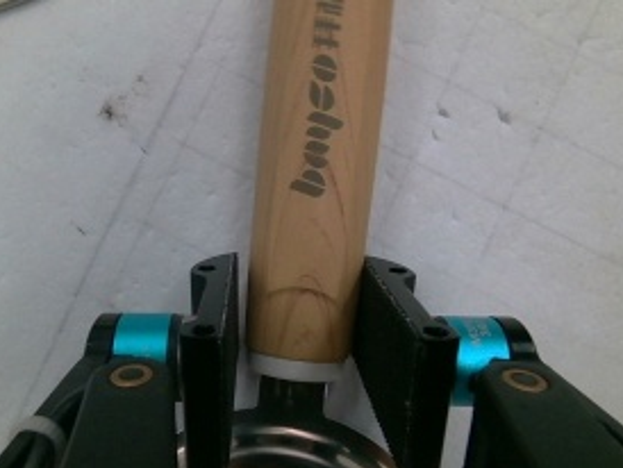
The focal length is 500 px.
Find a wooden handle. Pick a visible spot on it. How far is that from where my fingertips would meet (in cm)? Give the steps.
Where the fingertips would meet: pixel (292, 305), depth ≈ 11.4 cm
Wooden handle: pixel (333, 32), depth ≈ 8.0 cm
Ahead = object depth − fingertip depth = 8.0 − 11.4 = -3.4 cm
Right of the fingertips ≈ 0.4 cm
Down from the fingertips ≈ -4.7 cm
Distance = √(ahead² + right² + down²) = √((-3.4)² + 0.4² + (-4.7)²) = 5.8 cm
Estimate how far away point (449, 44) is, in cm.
11.3
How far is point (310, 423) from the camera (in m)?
0.090
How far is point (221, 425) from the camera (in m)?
0.073
